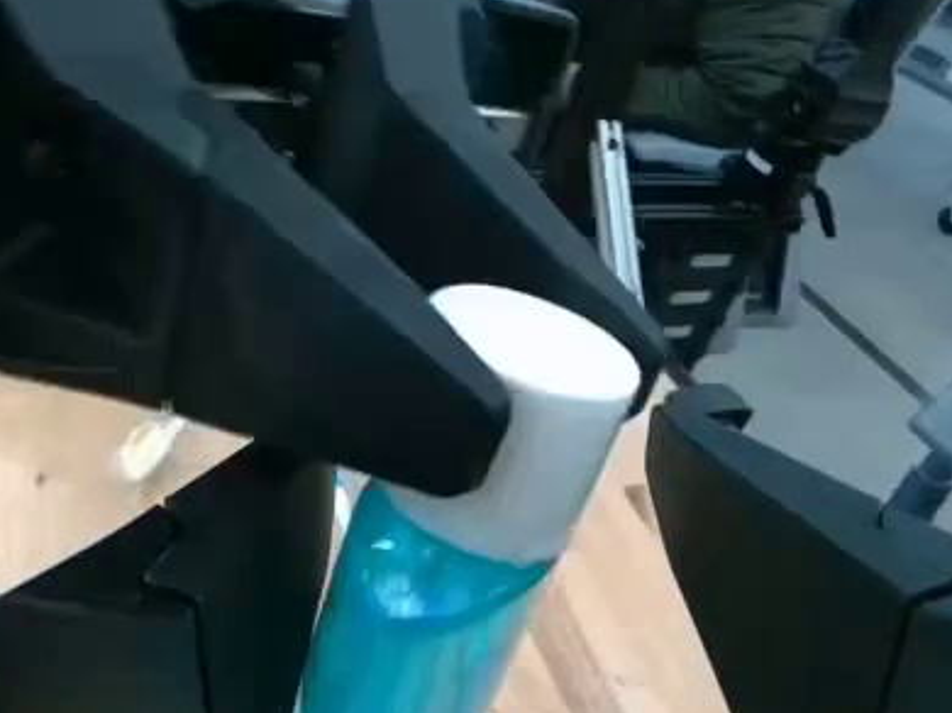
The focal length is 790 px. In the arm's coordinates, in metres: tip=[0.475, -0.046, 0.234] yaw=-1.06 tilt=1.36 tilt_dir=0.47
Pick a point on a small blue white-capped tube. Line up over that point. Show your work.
Small blue white-capped tube: pixel (445, 562)
Spot straight below the gripper: (489, 431)
Error right in the image ≈ -0.009 m
Error up in the image ≈ -0.030 m
Image right, in the arm's axes = (cos(yaw), sin(yaw)) = (cos(-1.06), sin(-1.06)) = (0.489, -0.872)
Image up, in the arm's axes = (-sin(yaw), cos(yaw)) = (0.872, 0.489)
Move = error right · image right + error up · image up = -0.009 · (0.489, -0.872) + (-0.030) · (0.872, 0.489) = (-0.031, -0.007) m
Target = tip + move = (0.475, -0.046) + (-0.031, -0.007) = (0.444, -0.053) m
Length of the move = √((-0.031)² + (-0.007)²) = 0.032 m
Lined up before the move (within 0.02 m)? 0.032 ≥ 0.02, so no
